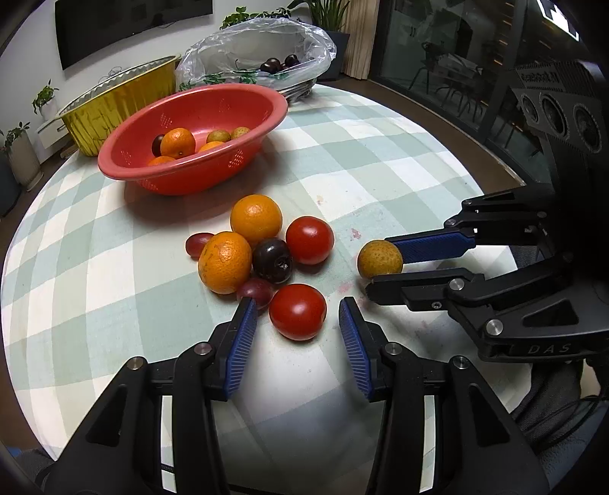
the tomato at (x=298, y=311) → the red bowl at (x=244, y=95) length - 0.254 m
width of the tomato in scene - 0.031 m
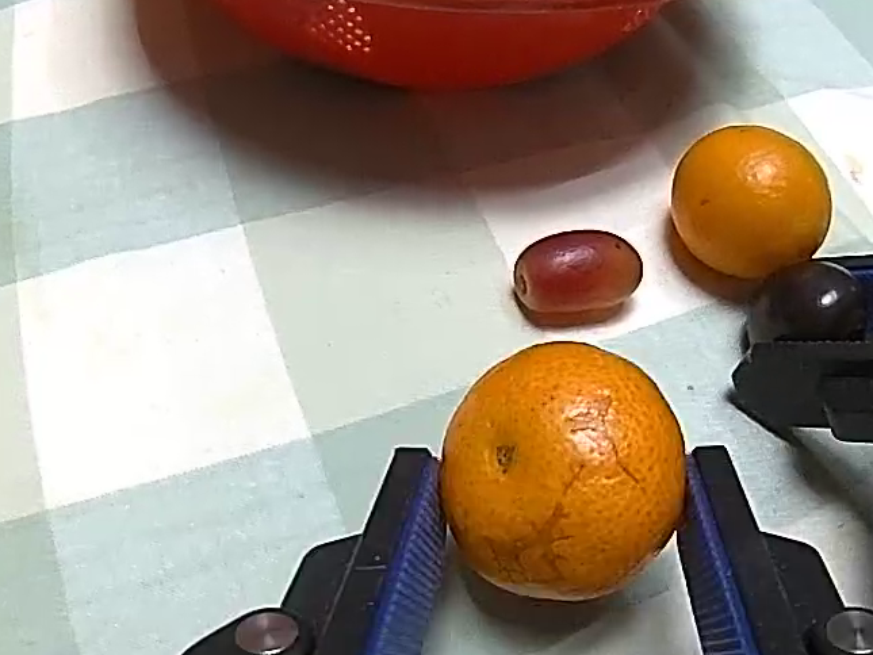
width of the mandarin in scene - 0.035 m
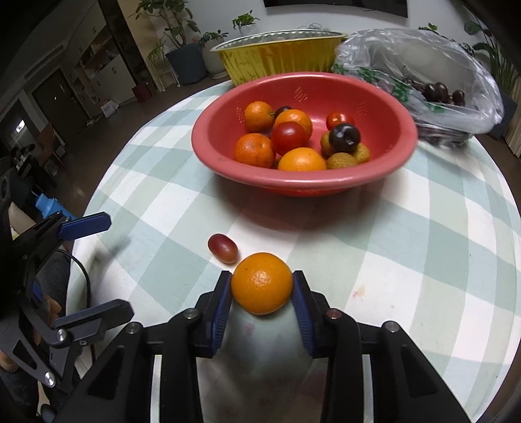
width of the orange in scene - 0.036 m
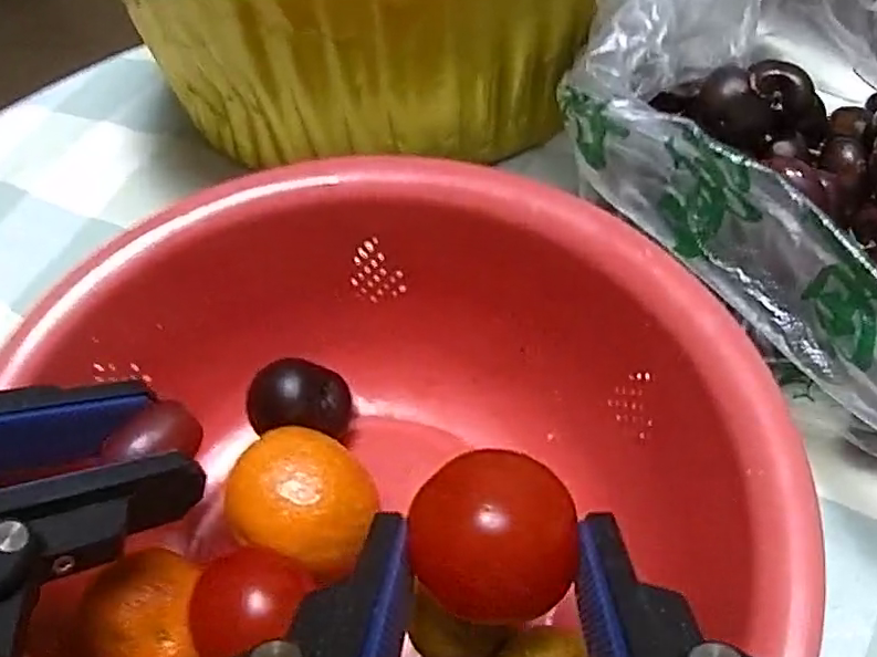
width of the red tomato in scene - 0.030 m
